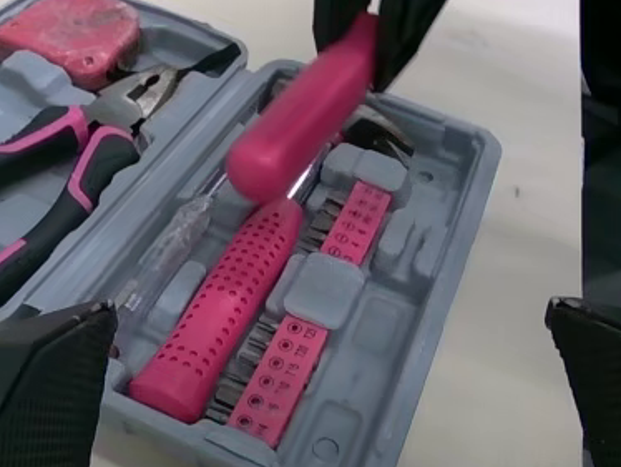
**Question:** Figure out the depth difference between pixel (455, 173) and the closer tool case at (402, 414)
Report lengths in cm.
**Answer:** 9.5

**Question:** So how far away from us is the pink-handled screwdriver at (303, 132) in this picture? Report lengths in cm.
**Answer:** 19.2

**Question:** How much more distant than pixel (67, 241) is pixel (547, 270)? Report lengths in cm.
**Answer:** 4.5

**Question:** From the camera, how far is pixel (22, 142)? Report lengths in cm.
**Answer:** 24.9

**Question:** What's the length of the vector from pixel (455, 173) to the pink-handled screwdriver at (303, 132)? Report lengths in cm.
**Answer:** 11.9

**Question:** Let me know the depth of pixel (284, 183). Report lengths in cm.
**Answer:** 18.7

**Question:** Estimate how far from the lens pixel (409, 449) is. Report lengths in cm.
**Answer:** 20.4

